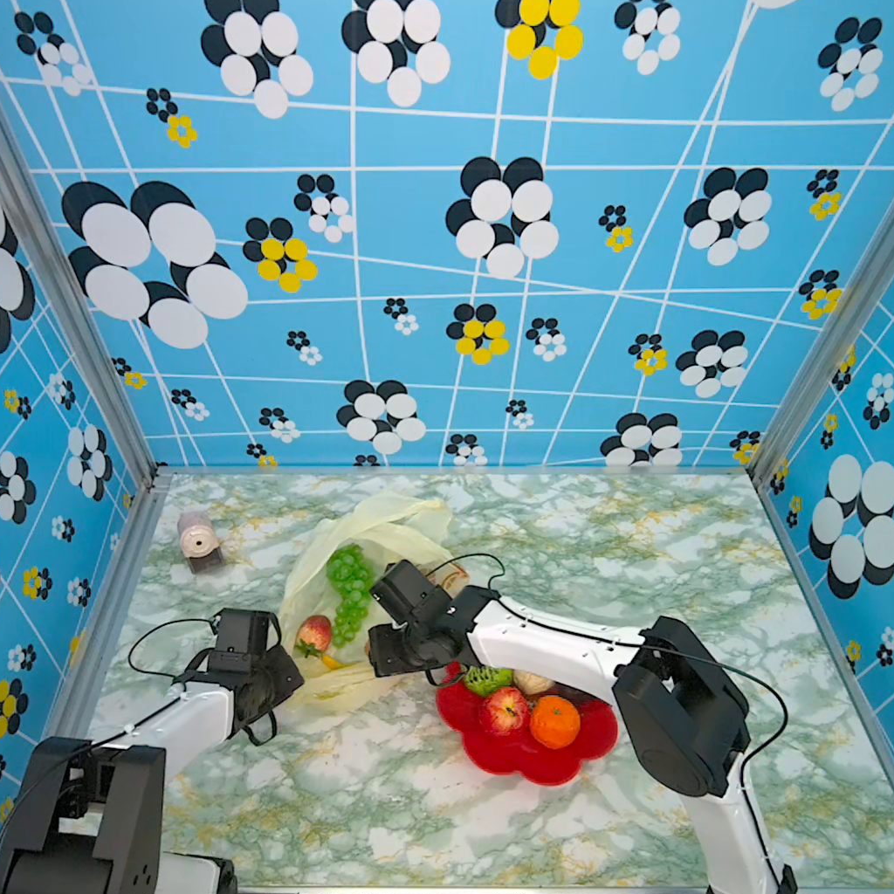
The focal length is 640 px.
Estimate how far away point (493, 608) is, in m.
0.674
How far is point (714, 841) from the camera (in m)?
0.609
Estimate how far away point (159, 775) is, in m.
0.472
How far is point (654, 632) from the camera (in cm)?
55.5
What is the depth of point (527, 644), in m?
0.620
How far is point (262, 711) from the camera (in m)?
0.844
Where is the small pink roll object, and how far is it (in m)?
(197, 534), 1.022 m
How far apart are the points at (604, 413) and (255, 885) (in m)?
0.933
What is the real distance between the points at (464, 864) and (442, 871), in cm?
3.0
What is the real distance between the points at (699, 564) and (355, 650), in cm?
59.9
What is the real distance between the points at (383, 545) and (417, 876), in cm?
43.7
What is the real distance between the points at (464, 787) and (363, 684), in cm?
19.1
